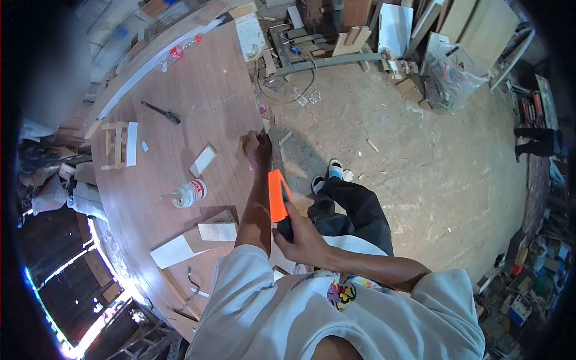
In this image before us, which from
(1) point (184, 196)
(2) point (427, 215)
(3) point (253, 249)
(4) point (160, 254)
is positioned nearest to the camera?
(3) point (253, 249)

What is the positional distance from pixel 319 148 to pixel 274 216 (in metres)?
1.094

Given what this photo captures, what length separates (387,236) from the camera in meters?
0.590

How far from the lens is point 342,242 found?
1.619 feet

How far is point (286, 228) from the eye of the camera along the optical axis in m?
0.318

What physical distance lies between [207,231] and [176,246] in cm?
24.1

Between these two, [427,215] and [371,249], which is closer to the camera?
[371,249]

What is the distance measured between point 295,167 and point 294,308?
1.166m

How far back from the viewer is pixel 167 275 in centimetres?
71.8

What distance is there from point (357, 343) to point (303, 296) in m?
0.117

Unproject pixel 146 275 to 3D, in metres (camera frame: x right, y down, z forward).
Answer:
(-0.936, 0.554, 0.749)

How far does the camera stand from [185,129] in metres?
0.579

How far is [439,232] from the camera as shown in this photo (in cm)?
144.7

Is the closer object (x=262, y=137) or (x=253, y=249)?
(x=253, y=249)

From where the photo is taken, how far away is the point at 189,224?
0.653 meters

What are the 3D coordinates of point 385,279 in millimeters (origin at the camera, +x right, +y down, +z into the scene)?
(176, 190, 309)

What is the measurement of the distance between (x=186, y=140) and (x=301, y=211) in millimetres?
990

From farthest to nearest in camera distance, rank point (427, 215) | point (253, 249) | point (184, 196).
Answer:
point (427, 215), point (184, 196), point (253, 249)

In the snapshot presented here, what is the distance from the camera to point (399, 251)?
1503 mm

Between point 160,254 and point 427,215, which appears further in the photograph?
point 427,215

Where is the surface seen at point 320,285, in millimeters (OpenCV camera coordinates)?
(40, 175, 292)

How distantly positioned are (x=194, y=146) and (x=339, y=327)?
678 mm

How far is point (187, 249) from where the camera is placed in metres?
0.634
